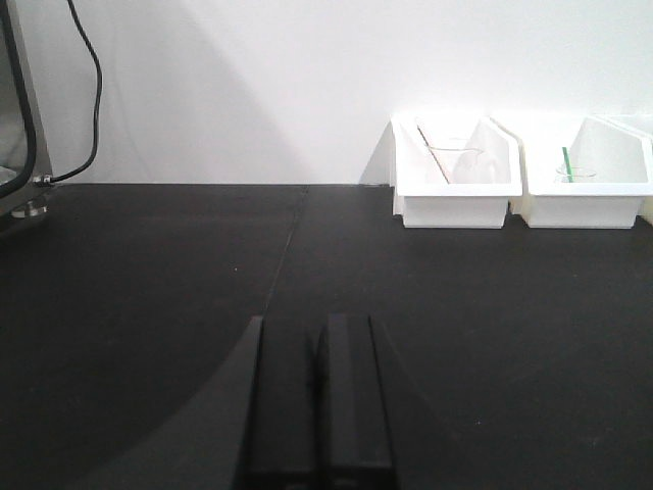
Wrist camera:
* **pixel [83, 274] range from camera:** 58 cm.
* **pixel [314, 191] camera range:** 85 cm.
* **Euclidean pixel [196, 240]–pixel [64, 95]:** 42 cm.
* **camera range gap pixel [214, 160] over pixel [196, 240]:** 23 cm.
